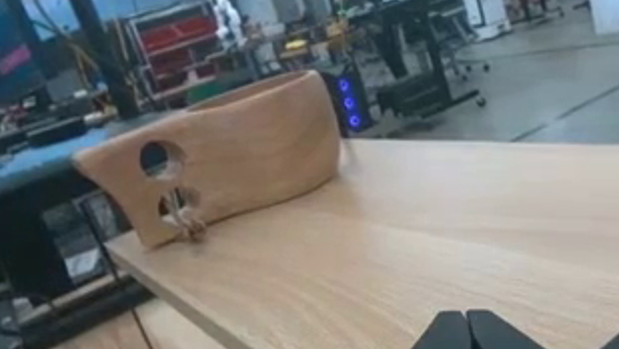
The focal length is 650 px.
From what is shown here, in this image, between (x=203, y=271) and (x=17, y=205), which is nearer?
(x=203, y=271)

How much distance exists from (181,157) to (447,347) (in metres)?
0.32

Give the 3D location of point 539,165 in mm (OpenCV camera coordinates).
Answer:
(112, -5, 306)

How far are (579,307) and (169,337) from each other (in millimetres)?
539

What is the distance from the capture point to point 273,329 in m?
0.24

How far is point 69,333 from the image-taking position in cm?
75.8

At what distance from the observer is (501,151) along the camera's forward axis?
350mm

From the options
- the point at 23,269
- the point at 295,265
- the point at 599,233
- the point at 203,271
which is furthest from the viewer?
the point at 23,269

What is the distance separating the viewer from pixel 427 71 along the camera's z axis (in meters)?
4.77

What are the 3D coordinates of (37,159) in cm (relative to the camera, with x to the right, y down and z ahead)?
(-47.2, -2.4, 121.8)

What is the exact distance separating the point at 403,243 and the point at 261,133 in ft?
0.46

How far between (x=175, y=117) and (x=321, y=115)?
84 mm

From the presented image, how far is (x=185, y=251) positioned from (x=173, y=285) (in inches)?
1.77

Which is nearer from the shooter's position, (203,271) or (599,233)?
(599,233)

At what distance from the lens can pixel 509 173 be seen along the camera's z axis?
30.8cm

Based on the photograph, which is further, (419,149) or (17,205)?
(17,205)

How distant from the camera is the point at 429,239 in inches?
10.42

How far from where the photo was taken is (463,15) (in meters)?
4.73

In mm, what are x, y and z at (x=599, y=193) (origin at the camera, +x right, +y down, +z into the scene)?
(117, 7, 249)

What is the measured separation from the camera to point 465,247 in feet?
0.80

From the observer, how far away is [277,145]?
1.270 ft

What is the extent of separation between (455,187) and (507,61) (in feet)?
15.95

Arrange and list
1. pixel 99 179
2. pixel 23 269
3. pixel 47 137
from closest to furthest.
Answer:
pixel 99 179 < pixel 23 269 < pixel 47 137
